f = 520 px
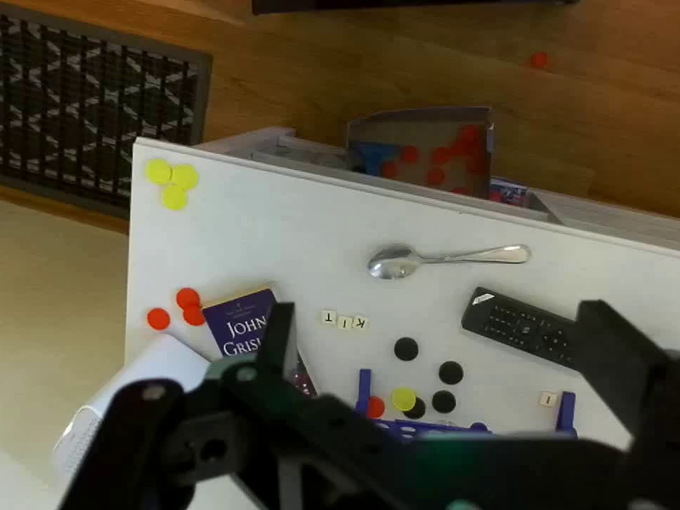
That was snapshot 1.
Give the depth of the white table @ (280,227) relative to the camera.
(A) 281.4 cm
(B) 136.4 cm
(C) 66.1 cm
(C)
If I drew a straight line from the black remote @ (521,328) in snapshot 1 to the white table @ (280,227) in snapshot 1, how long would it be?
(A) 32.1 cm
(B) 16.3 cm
(A)
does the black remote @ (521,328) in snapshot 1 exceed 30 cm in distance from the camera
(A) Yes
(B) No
(A)
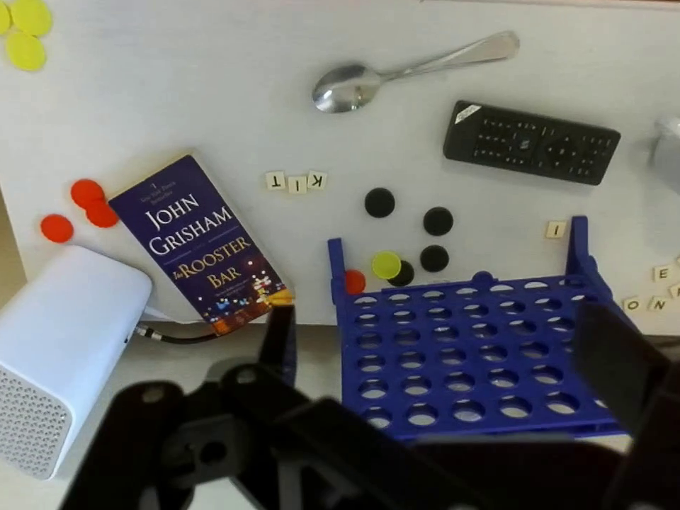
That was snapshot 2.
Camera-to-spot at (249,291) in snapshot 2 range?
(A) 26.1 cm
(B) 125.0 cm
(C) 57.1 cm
(C)
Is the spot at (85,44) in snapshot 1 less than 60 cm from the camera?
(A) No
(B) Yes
(A)
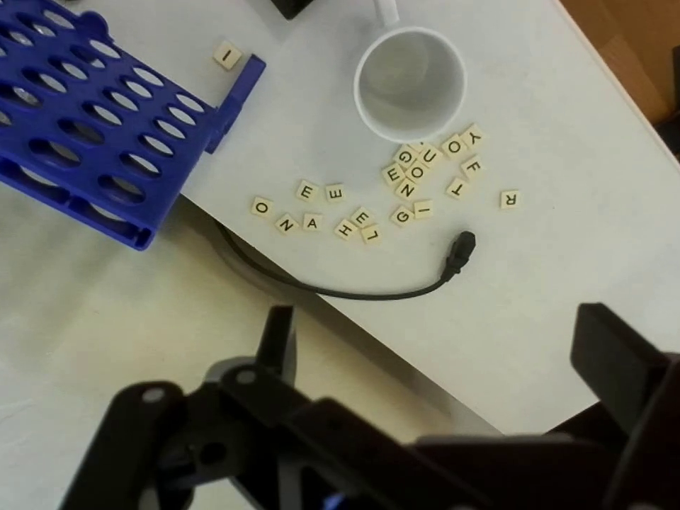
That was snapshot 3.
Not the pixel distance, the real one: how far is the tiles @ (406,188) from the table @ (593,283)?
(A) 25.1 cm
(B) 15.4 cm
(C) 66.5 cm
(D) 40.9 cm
(A)
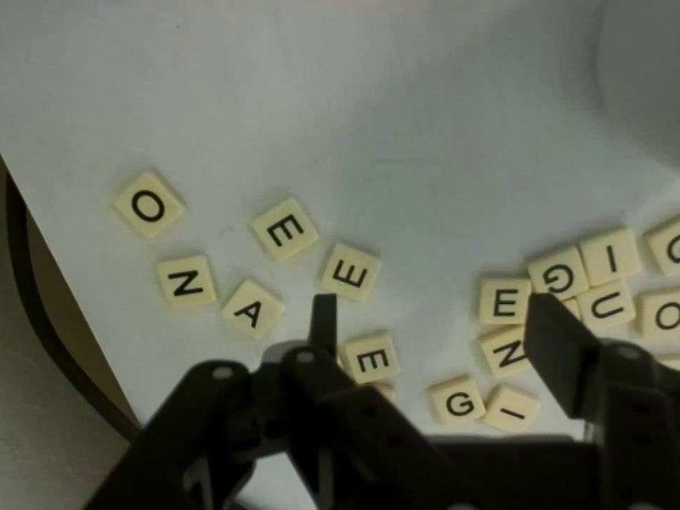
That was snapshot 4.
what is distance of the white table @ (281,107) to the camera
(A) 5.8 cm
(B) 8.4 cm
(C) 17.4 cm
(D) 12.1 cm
(C)
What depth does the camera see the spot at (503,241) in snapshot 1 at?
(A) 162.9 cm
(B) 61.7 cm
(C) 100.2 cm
(B)
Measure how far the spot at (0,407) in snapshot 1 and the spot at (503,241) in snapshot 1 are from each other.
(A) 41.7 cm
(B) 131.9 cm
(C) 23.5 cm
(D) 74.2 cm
(D)
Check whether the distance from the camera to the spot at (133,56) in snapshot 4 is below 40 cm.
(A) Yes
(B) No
(A)
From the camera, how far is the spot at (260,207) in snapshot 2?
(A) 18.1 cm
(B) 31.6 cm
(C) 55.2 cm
(C)
